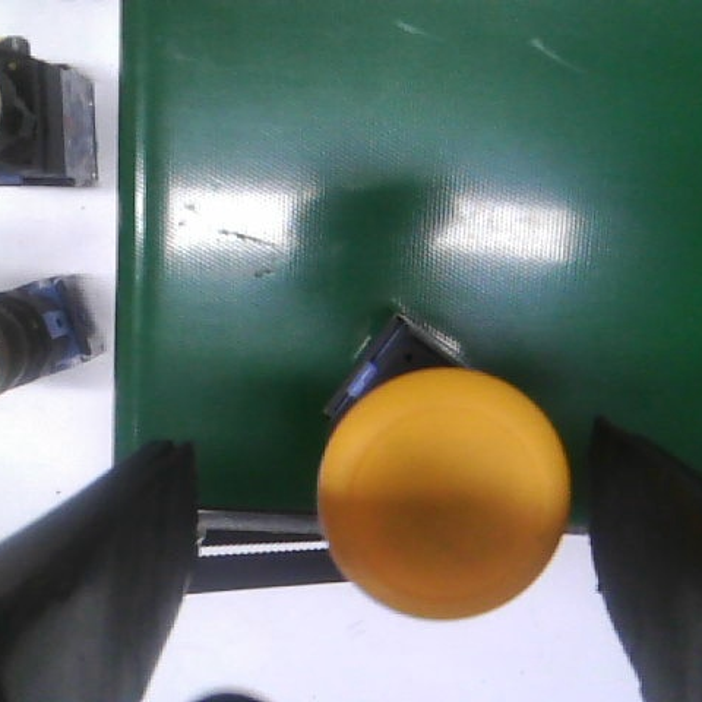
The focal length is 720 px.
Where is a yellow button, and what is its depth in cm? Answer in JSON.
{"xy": [445, 481], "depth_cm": 11.0}
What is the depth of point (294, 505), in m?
0.18
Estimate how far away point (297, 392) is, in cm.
17.9
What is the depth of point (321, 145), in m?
0.17
